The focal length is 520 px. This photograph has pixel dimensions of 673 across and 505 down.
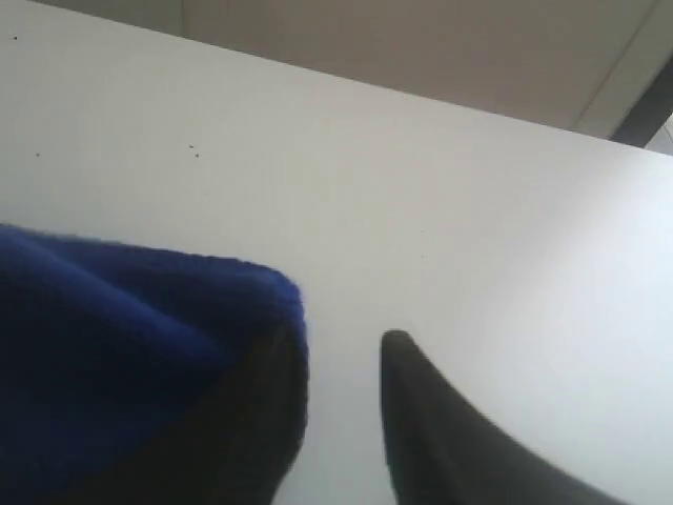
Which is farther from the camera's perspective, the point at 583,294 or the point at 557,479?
the point at 583,294

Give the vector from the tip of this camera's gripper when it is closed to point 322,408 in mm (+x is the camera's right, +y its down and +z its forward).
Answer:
(-4, 23, 39)

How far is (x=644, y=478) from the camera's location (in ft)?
0.542

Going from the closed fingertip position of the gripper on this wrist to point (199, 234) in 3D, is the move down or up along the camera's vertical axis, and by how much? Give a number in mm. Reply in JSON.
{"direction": "up", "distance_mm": 31}

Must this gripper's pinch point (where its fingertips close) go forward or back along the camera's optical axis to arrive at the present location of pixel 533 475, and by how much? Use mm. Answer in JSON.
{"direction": "back", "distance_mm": 55}

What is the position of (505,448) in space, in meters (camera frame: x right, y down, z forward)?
(0.024, 0.030, 0.072)

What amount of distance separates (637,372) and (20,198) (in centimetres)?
23.3

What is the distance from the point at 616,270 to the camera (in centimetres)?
22.4

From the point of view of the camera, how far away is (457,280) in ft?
0.668

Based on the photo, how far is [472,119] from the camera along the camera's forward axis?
27.9 cm

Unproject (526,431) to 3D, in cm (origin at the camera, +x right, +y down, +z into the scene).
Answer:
(6.1, 6.5, 16.8)

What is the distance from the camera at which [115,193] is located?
19.8 centimetres

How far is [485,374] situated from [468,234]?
6.5cm

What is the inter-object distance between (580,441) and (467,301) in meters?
0.058

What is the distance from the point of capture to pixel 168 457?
6.8cm

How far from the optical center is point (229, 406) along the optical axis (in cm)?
8.2

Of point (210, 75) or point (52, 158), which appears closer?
point (52, 158)

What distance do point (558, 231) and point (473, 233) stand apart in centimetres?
4.2

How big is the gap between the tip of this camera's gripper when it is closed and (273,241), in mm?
86

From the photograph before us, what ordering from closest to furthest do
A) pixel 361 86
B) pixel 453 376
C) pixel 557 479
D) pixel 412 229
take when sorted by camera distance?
1. pixel 557 479
2. pixel 453 376
3. pixel 412 229
4. pixel 361 86

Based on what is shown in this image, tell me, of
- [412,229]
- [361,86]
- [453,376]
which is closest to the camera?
[453,376]

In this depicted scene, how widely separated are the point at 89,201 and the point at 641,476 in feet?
0.688

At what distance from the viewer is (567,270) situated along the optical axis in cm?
21.9

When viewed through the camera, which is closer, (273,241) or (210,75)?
(273,241)

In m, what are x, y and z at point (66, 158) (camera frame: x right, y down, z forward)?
(-0.105, -0.028, 0.205)

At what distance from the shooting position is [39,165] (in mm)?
200

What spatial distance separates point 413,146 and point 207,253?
0.117m
